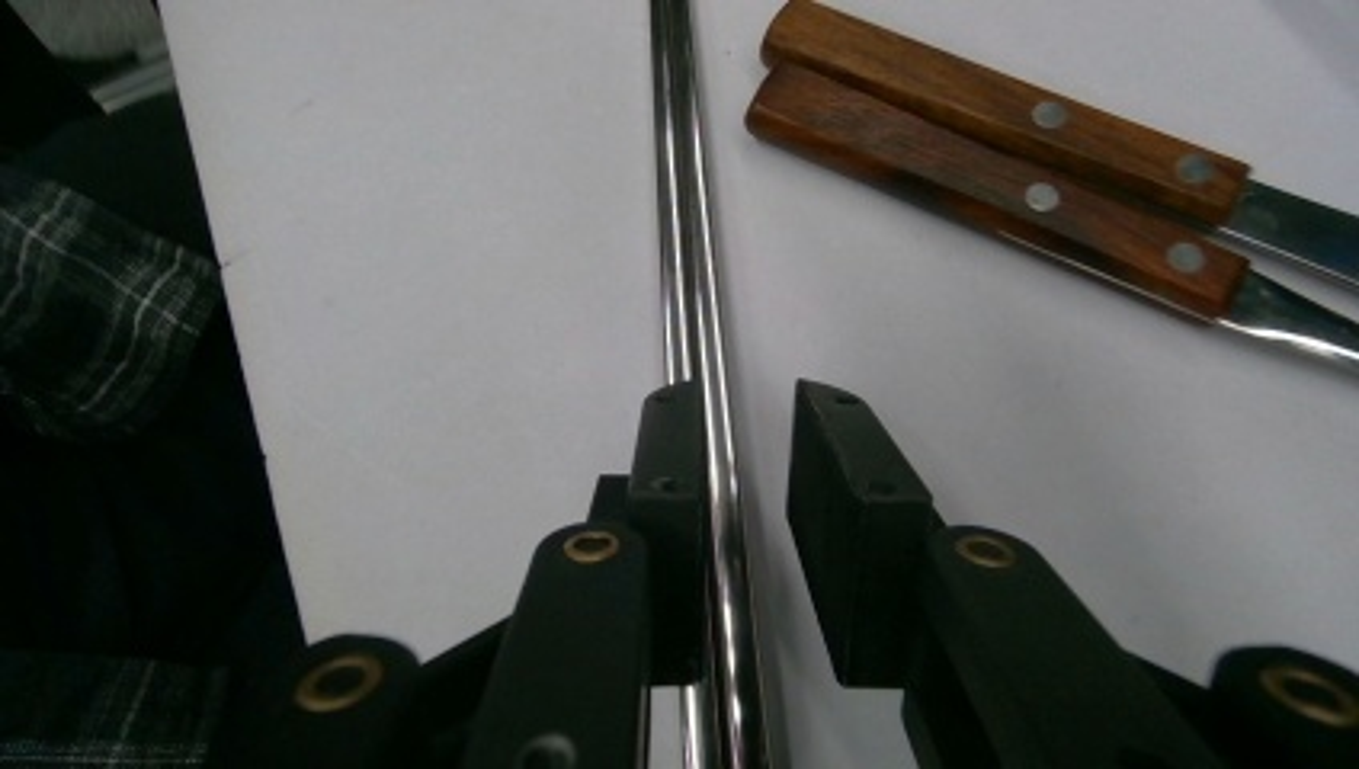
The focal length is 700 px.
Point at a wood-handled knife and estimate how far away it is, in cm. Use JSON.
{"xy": [1020, 120], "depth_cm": 13.5}
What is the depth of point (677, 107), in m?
0.156
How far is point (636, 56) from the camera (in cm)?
16.6
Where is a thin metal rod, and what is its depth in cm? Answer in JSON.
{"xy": [732, 700], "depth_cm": 9.7}
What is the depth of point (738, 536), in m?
0.112
